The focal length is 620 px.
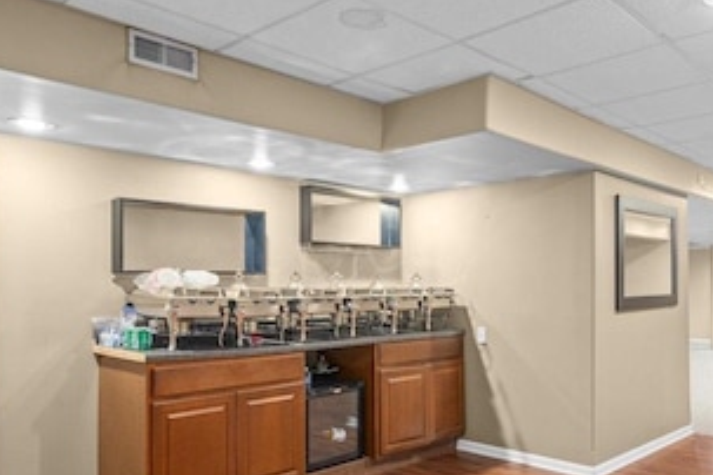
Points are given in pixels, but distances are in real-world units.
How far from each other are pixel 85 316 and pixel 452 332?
2653 mm

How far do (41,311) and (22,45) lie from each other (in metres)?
1.60

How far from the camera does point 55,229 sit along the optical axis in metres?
3.69

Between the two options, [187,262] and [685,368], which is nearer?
[187,262]

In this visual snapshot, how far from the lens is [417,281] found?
17.4 ft

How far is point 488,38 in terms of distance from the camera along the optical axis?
2882 millimetres

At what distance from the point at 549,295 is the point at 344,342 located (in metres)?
1.57

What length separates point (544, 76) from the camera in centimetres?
333

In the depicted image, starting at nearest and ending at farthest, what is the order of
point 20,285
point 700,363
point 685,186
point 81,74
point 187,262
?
point 81,74
point 20,285
point 187,262
point 685,186
point 700,363

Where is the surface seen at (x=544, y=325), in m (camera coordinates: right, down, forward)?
(1.42, 0.67, 4.48)

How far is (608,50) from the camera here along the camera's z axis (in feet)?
9.66

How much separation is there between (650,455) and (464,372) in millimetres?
1610

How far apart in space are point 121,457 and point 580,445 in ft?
9.82

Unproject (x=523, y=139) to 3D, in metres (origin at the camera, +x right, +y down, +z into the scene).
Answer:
(0.97, -0.54, 3.54)

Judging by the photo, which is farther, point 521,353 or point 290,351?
point 521,353

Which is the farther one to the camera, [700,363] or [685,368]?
[700,363]

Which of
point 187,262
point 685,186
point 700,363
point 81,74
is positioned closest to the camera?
point 81,74

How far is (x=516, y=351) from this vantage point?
4.65 metres

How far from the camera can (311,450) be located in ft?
13.1

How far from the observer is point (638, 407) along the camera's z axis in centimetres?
463

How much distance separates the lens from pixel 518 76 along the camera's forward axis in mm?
3350

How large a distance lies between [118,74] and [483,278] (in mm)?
3118

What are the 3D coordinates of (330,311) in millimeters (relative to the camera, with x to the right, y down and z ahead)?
(-169, 568, 4566)
